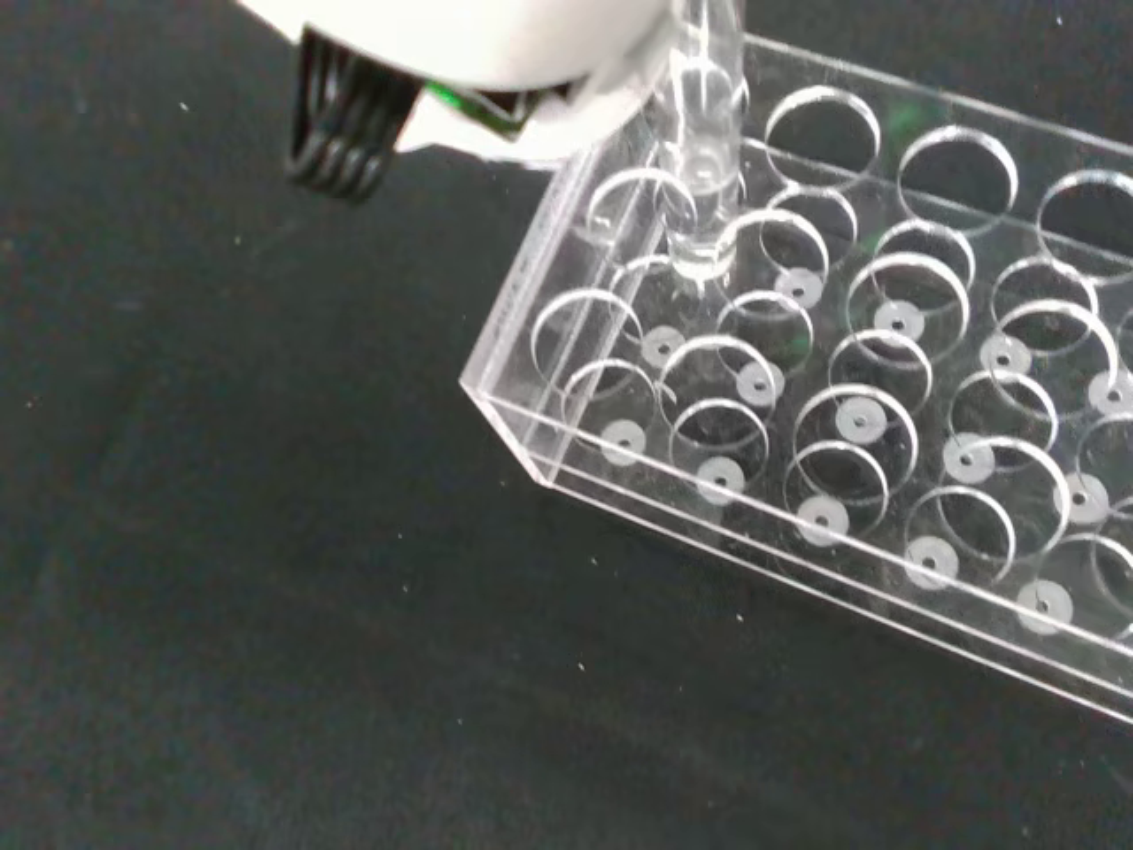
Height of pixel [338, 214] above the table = 0.000 meters
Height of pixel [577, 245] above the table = 0.063 meters
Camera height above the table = 0.245 meters
